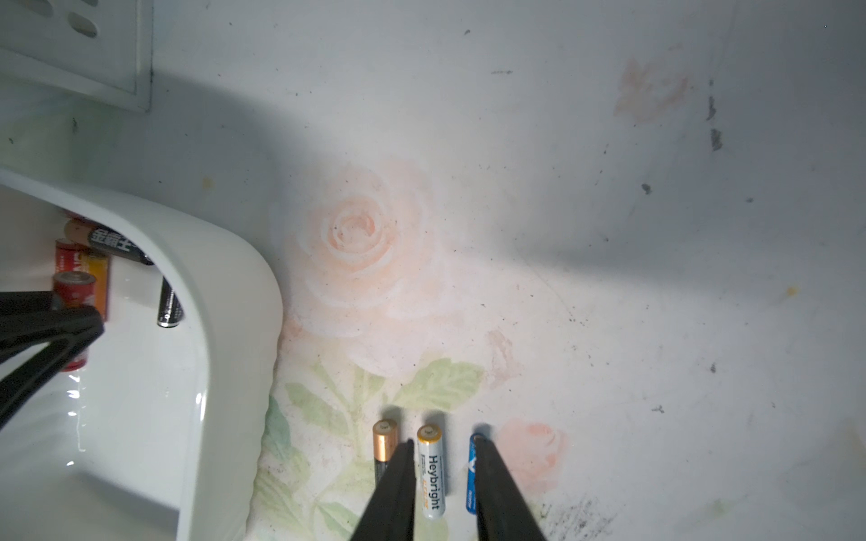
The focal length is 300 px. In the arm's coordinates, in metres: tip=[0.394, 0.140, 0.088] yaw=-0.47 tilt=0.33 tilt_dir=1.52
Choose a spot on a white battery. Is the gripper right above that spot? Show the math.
White battery: pixel (431, 472)
Going straight down, the gripper lands at: (455, 352)
Offset right in the picture: about -0.011 m
Offset up in the picture: about -0.062 m
Picture right, in the arm's axes = (cos(yaw), sin(yaw)) = (cos(-0.47), sin(-0.47)) = (0.892, -0.453)
Picture up, in the arm's axes = (-sin(yaw), cos(yaw)) = (0.453, 0.892)
Move = offset right * picture right + offset up * picture up = -0.011 * (0.892, -0.453) + (-0.062) * (0.453, 0.892) = (-0.038, -0.050) m
Goal = tip + move = (0.394, 0.140) + (-0.038, -0.050) = (0.356, 0.090) m
Distance to move = sqrt((-0.038)^2 + (-0.050)^2) = 0.063 m
Lined up (within 0.02 m)? 0.063 >= 0.02, so no
